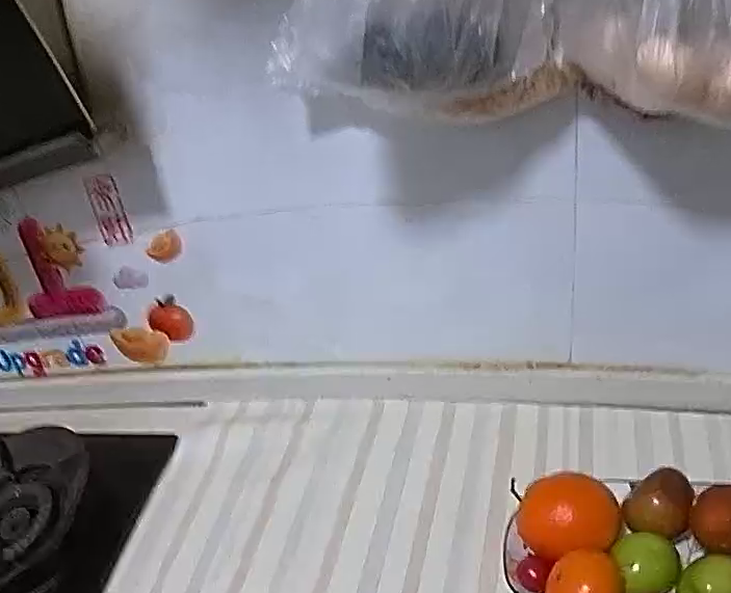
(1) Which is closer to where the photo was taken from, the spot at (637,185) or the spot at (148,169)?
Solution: spot at (637,185)
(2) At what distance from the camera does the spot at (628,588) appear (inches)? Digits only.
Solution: 15.8
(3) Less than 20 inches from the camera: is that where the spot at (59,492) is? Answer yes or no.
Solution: no
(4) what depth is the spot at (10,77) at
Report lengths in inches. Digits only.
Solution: 18.4
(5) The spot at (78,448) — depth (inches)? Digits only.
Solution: 25.5
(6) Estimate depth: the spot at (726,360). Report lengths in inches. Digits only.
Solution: 22.6
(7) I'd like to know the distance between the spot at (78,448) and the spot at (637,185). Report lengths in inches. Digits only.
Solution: 24.4
